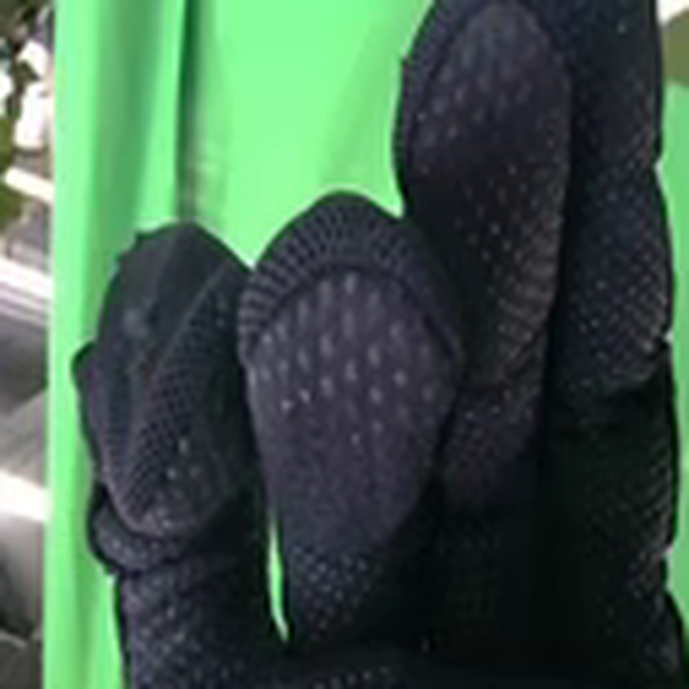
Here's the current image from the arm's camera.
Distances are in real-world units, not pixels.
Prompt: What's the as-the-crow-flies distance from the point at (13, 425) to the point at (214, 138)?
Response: 3.53 m

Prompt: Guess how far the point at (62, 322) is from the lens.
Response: 1.38 m

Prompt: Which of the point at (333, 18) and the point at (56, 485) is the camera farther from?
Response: the point at (56, 485)

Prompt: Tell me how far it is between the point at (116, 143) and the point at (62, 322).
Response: 0.25 m

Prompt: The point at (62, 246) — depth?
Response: 1.37 m

